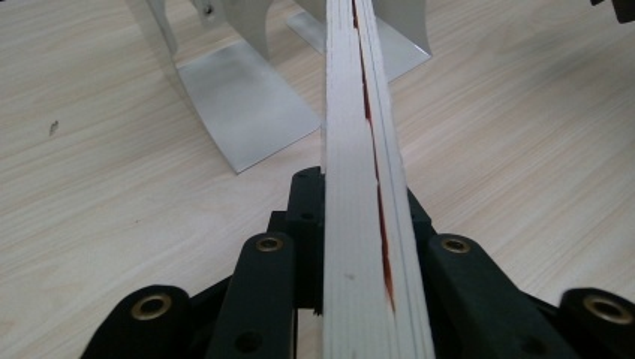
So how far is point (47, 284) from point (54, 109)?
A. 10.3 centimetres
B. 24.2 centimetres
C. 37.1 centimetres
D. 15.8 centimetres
D.
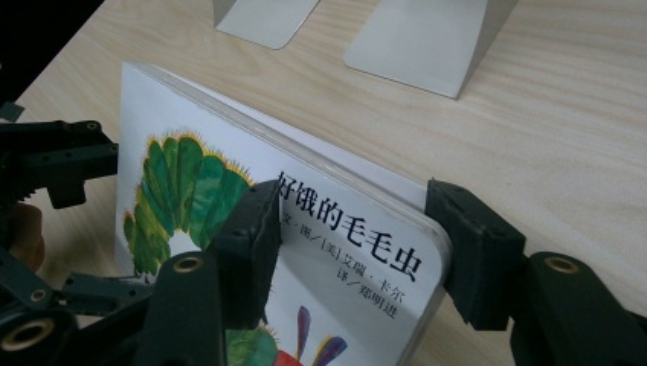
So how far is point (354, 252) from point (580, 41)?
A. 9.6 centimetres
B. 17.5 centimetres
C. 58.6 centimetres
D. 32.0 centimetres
B.
